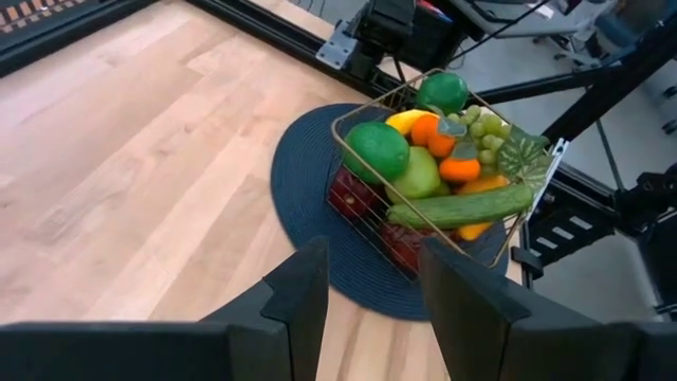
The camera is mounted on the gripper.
Now determine: point column 462, row 148 or point column 122, row 295, which is farther from the camera?
1) point column 122, row 295 2) point column 462, row 148

2

Roughly how far is point column 499, row 353 from the cucumber at column 465, row 207 in the actual scene?
1) 21.0 inches 2) 12.7 inches

2

Is point column 600, row 173 in front of the cucumber at column 465, row 207, as seen from the camera?
1) No 2) Yes

1

Compare point column 378, row 353 with point column 50, row 50: which one is closer to the camera?
1) point column 378, row 353 2) point column 50, row 50

1

Could you tell me how far apart point column 50, row 50 and point column 378, row 353 really are?
1) 5.1 inches 2) 10.6 inches 3) 2.5 inches 4) 21.7 inches

4

Point column 600, row 173 from point column 122, row 295, distance?
1) 263.5 inches 2) 121.6 inches 3) 56.1 inches 4) 571.0 inches

2

is point column 499, row 353 nearer to camera compared to point column 343, row 273
1) No 2) Yes

2

Next, the distance between point column 343, row 273 and point column 462, row 148.
1) 7.7 inches 2) 4.4 inches

1

